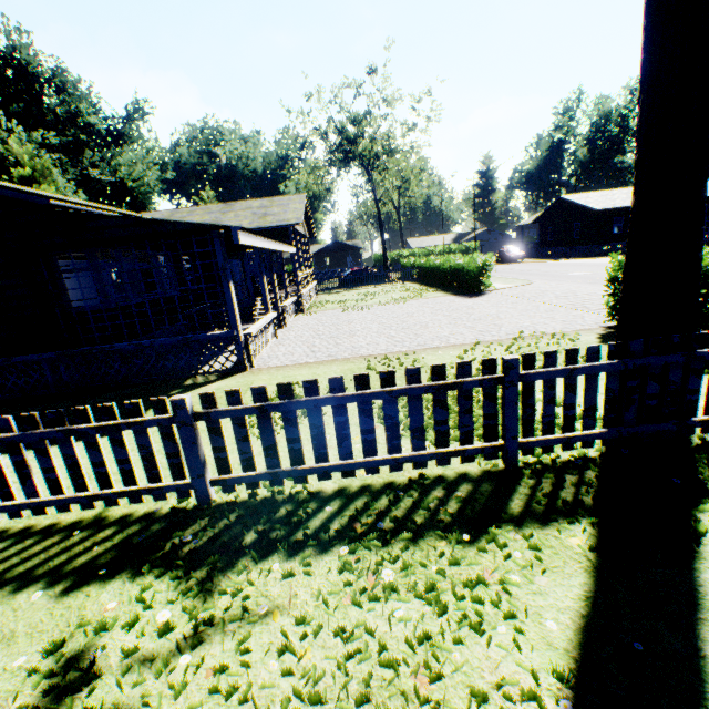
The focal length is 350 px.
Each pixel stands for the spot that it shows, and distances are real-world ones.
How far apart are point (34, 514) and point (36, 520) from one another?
106 mm

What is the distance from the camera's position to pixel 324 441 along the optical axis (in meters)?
3.95

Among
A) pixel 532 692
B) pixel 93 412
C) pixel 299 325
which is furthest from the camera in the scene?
pixel 299 325

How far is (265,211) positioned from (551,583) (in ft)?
67.4

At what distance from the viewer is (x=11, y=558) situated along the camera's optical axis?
11.6 ft

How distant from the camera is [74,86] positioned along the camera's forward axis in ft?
131

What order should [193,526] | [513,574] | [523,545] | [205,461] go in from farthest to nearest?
[205,461], [193,526], [523,545], [513,574]

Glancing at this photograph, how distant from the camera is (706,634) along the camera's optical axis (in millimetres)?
2193

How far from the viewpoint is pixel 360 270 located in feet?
107

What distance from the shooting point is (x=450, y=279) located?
23172mm

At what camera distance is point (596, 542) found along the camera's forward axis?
2934 mm

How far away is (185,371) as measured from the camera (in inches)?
389

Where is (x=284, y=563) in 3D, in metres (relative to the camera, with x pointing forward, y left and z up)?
(3.09, 0.61, -1.82)

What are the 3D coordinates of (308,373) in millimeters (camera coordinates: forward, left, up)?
(8383, 1087, -458)

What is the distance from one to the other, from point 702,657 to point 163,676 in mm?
3317

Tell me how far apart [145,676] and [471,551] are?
2.47 metres

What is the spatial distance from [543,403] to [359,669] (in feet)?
9.97

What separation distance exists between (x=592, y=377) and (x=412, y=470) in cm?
224

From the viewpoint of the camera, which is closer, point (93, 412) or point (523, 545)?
point (523, 545)

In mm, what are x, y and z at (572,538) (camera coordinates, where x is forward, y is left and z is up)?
(2984, -1833, -1553)

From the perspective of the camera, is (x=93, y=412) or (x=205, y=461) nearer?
(x=205, y=461)

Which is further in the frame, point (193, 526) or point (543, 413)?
point (543, 413)

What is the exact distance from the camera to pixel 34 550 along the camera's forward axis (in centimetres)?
362
